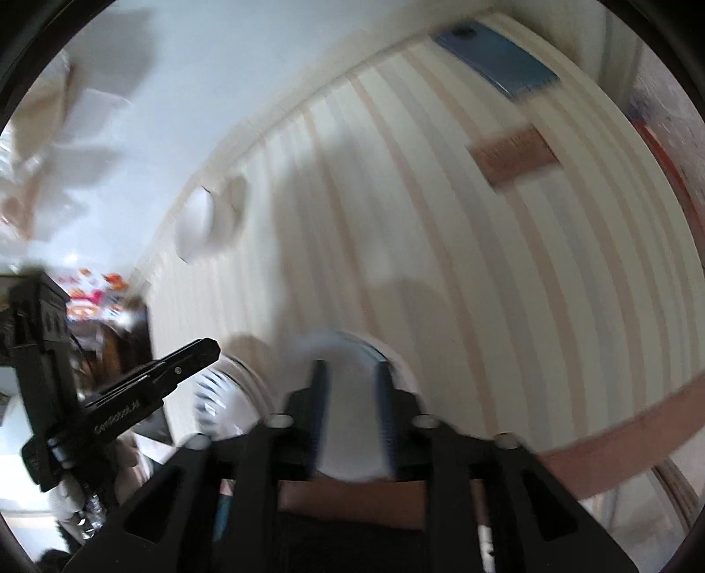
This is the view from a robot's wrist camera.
Distance of pixel 291,185 from the lens? Reply in plain English.
The range from the camera to pixel 291,185 is 31.6 centimetres.
Distance of pixel 572,233 from the lens? Reply in plain English.
The range from the camera to pixel 572,233 is 15.7 centimetres.
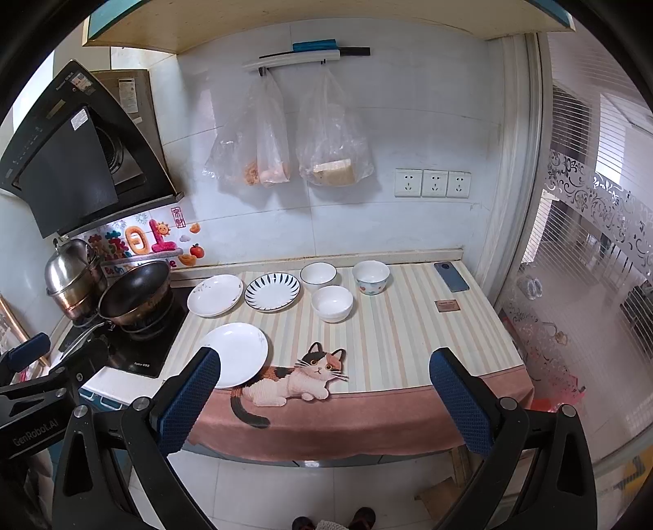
Distance of the blue-striped plate at 272,292 from the lens? Reply in plain English.
The range from the camera to the blue-striped plate at 272,292 is 82.3 centimetres.
Distance of the plain white bowl at 332,303 from the lens? Reply in plain English.
The range from the camera to the plain white bowl at 332,303 is 73.0 centimetres.
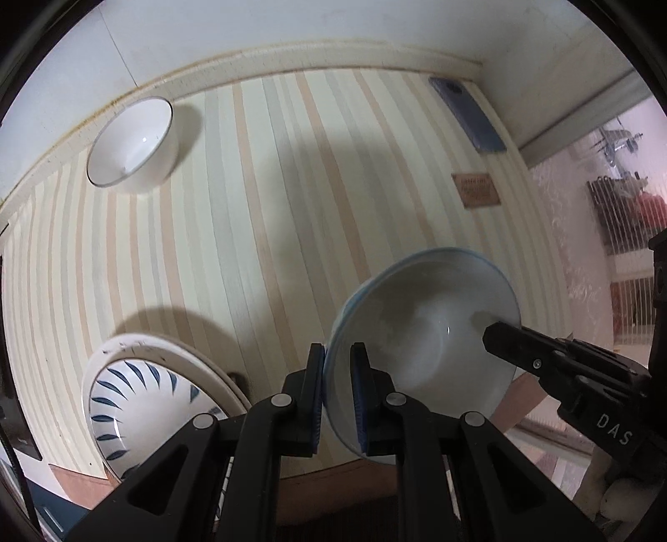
Distance of the patterned plate at 141,400 from the lens? Reply in plain English.
The range from the camera to the patterned plate at 141,400 is 18.6 centimetres.
Distance of the blue-rimmed bowl at 421,347 from the lens? Reply in plain English.
The range from the camera to the blue-rimmed bowl at 421,347 is 15.7 centimetres.
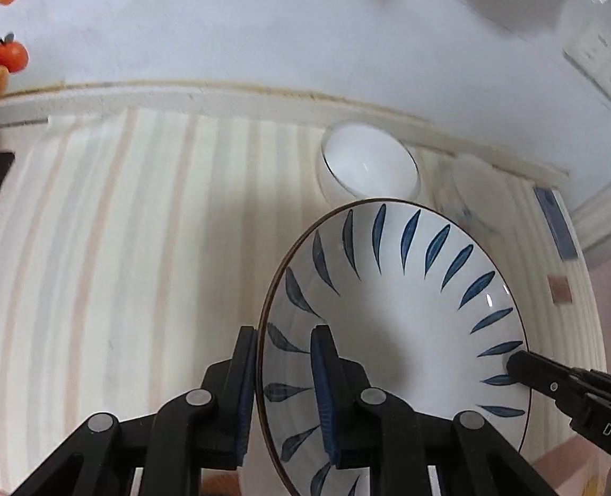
Distance of pixel 473,117 from the lens? Reply in plain English.
The range from the camera to pixel 473,117 is 42.4 centimetres.
Distance of pixel 534,240 from the lens? Reply in plain English.
The range from the camera to pixel 534,240 is 47.6 centimetres.
